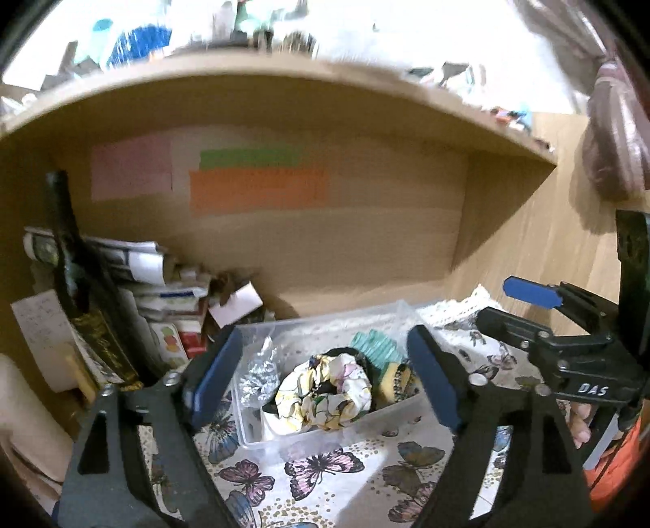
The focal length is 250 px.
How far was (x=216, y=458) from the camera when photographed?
18.0 centimetres

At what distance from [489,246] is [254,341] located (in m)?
0.46

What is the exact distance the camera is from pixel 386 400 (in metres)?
0.23

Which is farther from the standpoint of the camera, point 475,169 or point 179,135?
point 475,169

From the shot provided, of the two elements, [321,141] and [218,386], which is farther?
[321,141]

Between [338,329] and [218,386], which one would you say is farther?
[338,329]

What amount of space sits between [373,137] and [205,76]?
31.4 centimetres

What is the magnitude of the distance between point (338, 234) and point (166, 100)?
0.33m

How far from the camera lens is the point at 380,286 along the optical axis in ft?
1.62

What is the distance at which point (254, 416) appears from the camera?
193 mm

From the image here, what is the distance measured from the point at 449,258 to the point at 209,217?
50.1 centimetres

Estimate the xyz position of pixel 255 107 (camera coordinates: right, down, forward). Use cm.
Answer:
(-7.1, -15.8, 21.3)

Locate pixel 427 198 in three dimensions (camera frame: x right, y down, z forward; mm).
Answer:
(202, -125, 449)

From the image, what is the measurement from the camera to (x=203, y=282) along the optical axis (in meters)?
0.30

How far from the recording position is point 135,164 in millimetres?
265

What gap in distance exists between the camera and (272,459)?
186 mm

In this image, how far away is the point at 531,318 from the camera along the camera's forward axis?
1.074ft

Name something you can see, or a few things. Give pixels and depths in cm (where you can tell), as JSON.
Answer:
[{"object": "silvery scrunchie", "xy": [260, 376], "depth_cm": 20.9}, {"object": "clear plastic box", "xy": [390, 414]}, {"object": "teal scrunchie", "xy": [376, 347], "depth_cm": 28.0}, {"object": "floral scrunchie", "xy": [325, 390], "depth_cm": 20.8}, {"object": "butterfly-print cloth", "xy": [325, 483]}, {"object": "dark bottle", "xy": [77, 284]}]
